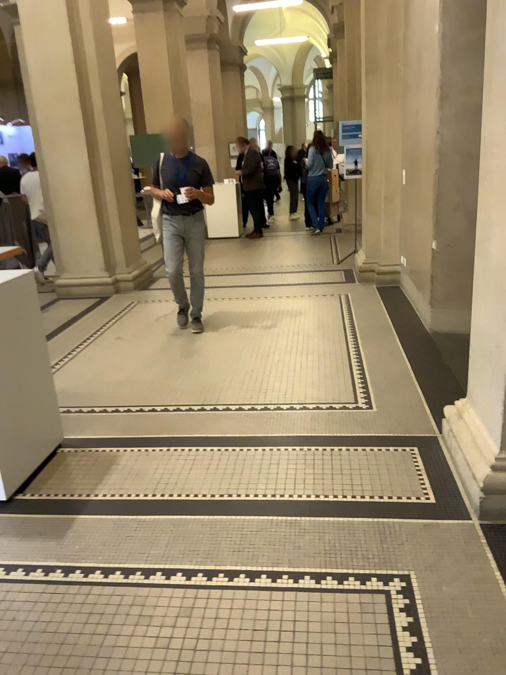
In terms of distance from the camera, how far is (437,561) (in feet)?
6.90

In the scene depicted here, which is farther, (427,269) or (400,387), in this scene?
(427,269)

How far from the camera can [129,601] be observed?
2.00 metres

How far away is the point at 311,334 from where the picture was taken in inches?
185

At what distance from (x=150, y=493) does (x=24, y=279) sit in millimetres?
1240

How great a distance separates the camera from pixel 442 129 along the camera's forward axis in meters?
4.20

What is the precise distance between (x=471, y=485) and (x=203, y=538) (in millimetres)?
1147

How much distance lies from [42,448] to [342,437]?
5.24 ft

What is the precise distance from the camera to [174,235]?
486cm

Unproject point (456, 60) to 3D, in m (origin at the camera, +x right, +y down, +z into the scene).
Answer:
(1.46, -1.99, 4.07)

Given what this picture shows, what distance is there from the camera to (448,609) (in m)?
1.88

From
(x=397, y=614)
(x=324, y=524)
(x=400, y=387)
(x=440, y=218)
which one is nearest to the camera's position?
(x=397, y=614)

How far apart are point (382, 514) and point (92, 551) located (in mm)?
1211

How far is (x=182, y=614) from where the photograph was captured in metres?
1.93

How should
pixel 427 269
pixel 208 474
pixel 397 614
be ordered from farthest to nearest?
pixel 427 269 > pixel 208 474 > pixel 397 614

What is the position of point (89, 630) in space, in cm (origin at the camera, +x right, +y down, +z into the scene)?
(-55, 99, 189)

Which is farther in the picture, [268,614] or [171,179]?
[171,179]

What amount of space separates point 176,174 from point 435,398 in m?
2.78

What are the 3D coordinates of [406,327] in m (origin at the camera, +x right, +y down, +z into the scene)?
(1.29, -0.07, 4.78)

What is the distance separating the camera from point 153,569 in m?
2.13

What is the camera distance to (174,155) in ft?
15.5

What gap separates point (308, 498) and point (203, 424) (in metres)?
0.96

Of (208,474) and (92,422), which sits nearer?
(208,474)
